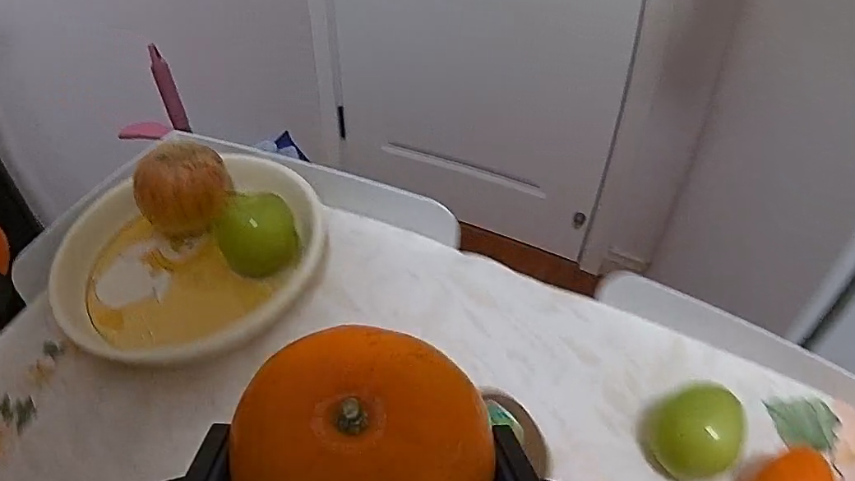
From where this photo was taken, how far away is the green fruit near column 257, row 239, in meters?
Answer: about 0.305 m
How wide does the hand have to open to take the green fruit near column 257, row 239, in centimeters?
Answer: about 5.1 cm
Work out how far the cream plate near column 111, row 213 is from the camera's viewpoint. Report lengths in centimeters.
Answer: about 36.5 cm
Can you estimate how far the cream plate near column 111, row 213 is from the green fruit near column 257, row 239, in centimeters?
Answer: about 15.1 cm
